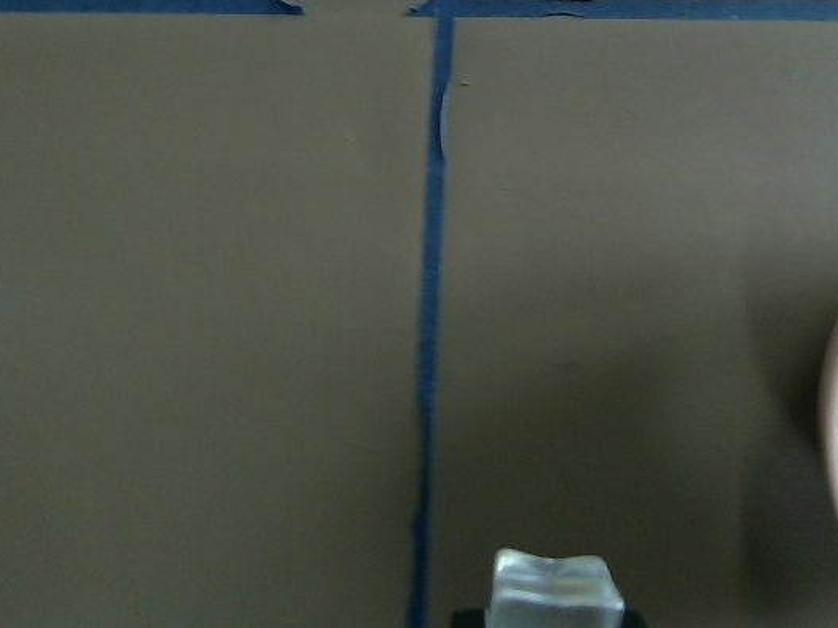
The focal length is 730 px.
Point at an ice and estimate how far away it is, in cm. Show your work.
Pixel: (547, 598)
Endpoints: (492, 595), (619, 595)
Size in the image = 619 − 492 = 127 px
True size ≈ 2.7 cm
Depth = focal length × true size ÷ size in the image = 730 × 2.7 ÷ 127 = 15.5 cm
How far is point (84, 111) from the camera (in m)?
0.396
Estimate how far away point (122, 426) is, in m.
0.399
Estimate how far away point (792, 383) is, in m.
0.337
